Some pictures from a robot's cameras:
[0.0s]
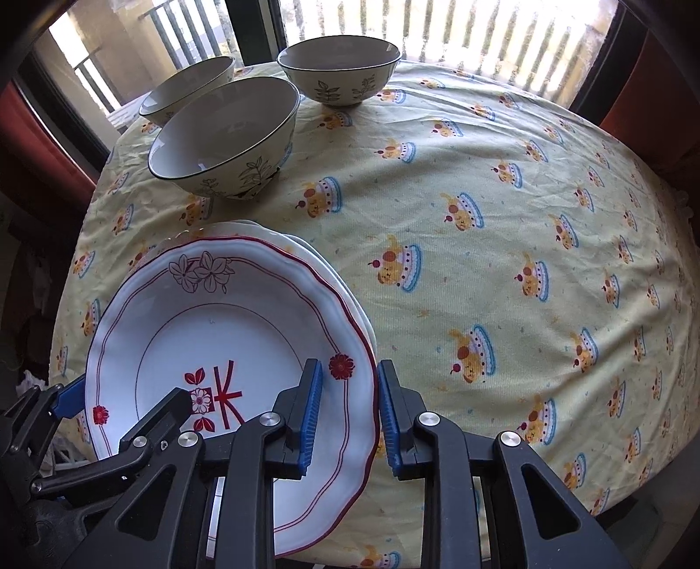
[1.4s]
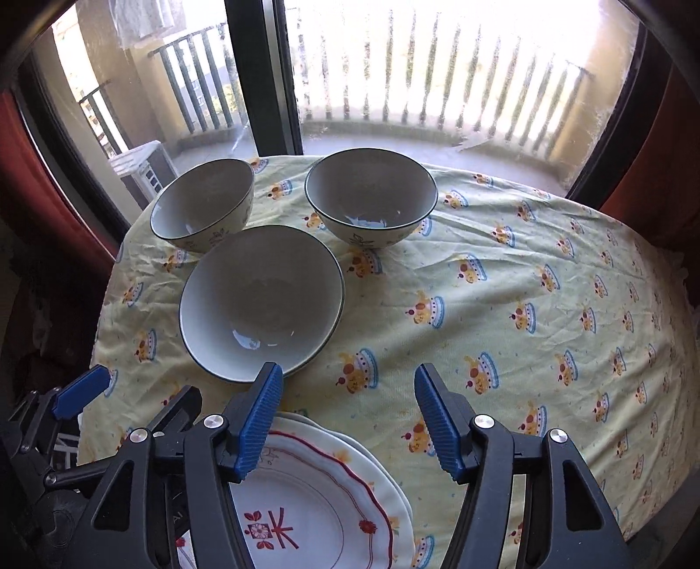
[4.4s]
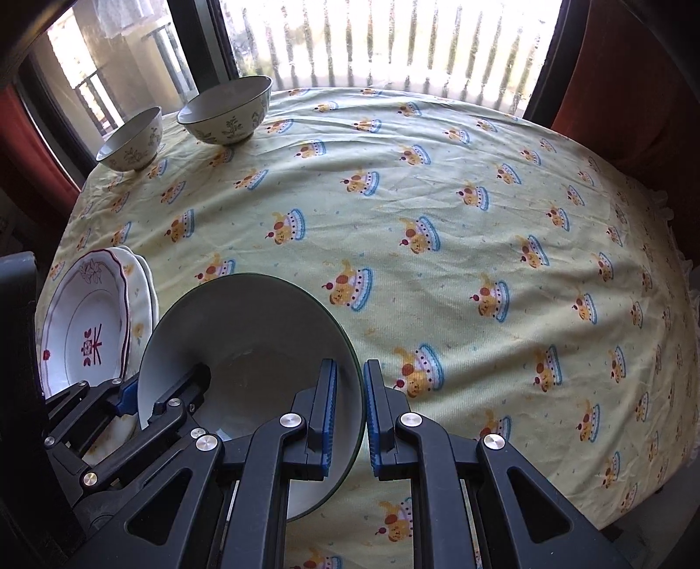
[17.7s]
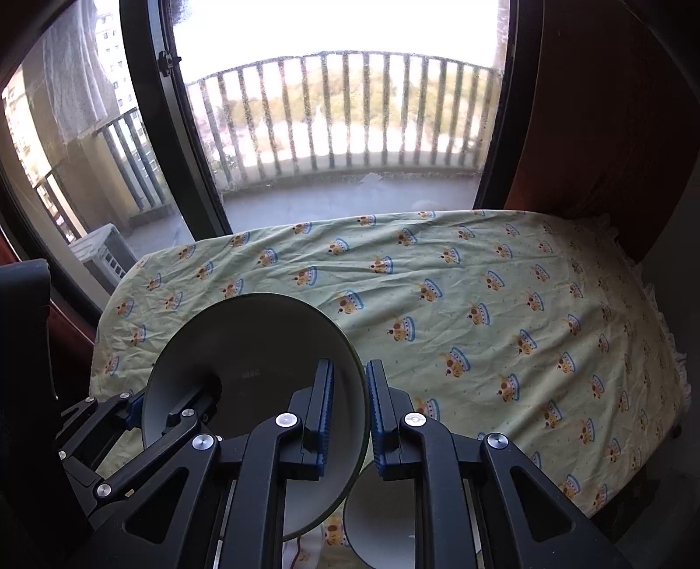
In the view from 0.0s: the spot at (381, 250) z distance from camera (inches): 7.4
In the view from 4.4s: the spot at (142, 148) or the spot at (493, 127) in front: spot at (142, 148)
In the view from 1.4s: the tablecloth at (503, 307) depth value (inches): 9.9
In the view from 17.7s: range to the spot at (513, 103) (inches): 16.0
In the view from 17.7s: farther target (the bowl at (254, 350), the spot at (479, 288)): spot at (479, 288)
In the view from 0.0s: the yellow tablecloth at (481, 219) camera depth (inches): 7.7
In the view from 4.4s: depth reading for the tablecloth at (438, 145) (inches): 10.7
